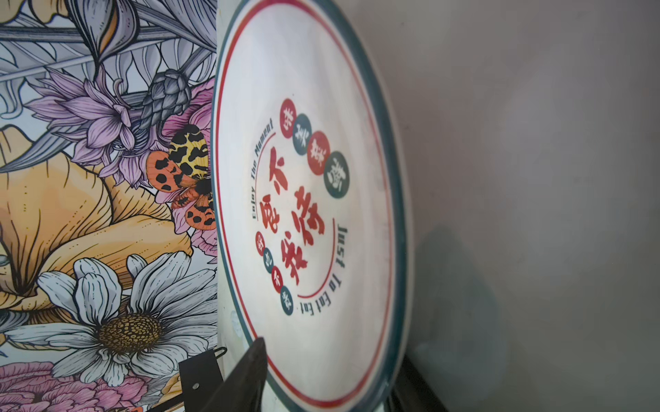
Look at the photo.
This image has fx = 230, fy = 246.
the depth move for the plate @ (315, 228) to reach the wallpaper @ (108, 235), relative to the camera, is farther
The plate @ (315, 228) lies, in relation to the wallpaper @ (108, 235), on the right side of it in the image.
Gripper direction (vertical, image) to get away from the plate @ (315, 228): down.
